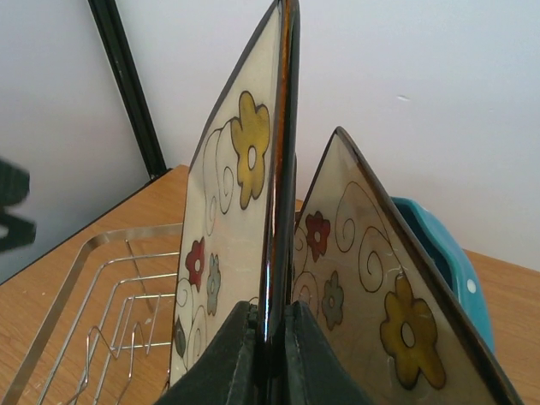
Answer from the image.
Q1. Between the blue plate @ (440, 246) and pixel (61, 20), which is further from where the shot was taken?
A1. pixel (61, 20)

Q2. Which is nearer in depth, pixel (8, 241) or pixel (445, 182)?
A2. pixel (8, 241)

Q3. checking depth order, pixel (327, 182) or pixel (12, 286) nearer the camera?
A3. pixel (327, 182)

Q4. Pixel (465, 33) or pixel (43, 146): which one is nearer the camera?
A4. pixel (465, 33)

